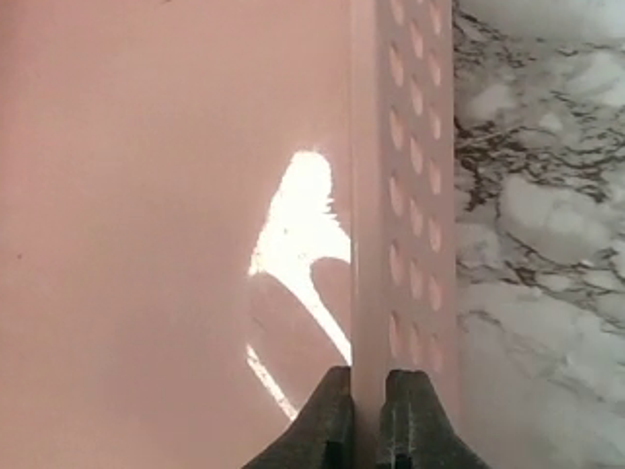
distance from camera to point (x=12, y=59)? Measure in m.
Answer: 0.327
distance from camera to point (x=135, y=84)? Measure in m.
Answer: 0.291
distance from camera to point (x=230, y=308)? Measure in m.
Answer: 0.244
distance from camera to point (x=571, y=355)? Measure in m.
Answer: 0.221
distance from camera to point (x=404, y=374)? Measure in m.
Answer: 0.135
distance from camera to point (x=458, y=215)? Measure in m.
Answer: 0.255
